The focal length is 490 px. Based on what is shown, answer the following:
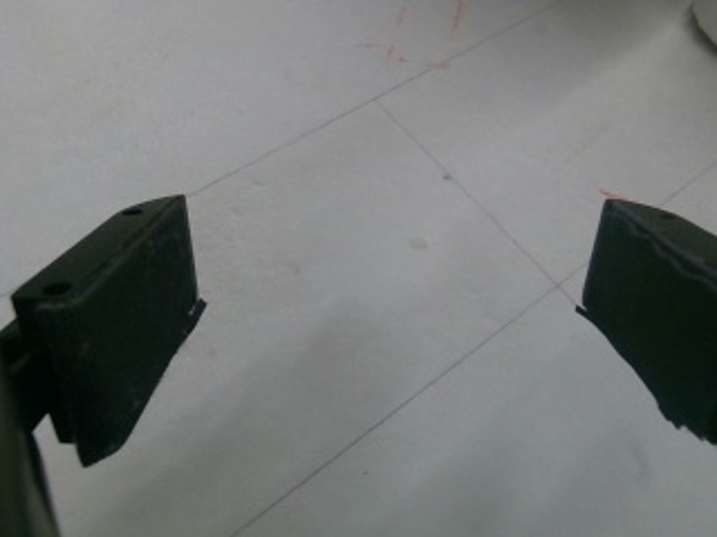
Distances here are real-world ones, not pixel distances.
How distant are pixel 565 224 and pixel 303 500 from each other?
4.44 inches

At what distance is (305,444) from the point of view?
0.12 metres

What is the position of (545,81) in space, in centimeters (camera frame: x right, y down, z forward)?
(7.1, -7.1, 18.4)

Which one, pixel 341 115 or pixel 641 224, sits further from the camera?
pixel 341 115

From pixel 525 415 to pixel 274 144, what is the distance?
0.381 feet

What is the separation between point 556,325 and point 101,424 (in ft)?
0.38

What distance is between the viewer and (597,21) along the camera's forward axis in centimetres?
20.0

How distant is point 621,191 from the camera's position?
0.16 meters

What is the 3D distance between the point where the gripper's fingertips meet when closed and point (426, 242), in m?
0.05

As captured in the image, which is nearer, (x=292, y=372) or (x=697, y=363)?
(x=697, y=363)

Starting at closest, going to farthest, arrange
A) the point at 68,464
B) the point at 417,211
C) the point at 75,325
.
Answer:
the point at 75,325
the point at 68,464
the point at 417,211

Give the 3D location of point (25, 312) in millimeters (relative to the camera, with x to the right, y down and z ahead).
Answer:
(-45, 6, 65)

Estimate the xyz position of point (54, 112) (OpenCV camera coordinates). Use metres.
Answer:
(-0.107, -0.055, 0.170)

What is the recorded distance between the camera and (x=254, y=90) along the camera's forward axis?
0.585ft

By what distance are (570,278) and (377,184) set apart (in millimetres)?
67

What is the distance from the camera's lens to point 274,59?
7.32 inches

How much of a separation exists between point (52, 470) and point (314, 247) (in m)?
0.09

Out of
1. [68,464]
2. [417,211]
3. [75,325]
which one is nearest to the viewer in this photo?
[75,325]

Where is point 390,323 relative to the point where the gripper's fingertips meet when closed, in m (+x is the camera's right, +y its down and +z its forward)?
(0.004, 0.020, 0.031)

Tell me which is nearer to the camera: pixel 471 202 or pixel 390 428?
pixel 390 428

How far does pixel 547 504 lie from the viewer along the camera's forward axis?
0.12 meters

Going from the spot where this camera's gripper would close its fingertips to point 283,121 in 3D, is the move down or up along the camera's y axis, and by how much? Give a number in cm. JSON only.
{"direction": "up", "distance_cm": 4.7}

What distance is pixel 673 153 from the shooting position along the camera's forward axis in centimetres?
17.0

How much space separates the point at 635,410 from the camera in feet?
0.42

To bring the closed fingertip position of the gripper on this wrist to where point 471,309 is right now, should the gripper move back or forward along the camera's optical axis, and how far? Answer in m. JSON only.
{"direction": "forward", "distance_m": 0.034}

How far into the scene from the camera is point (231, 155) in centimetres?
16.4
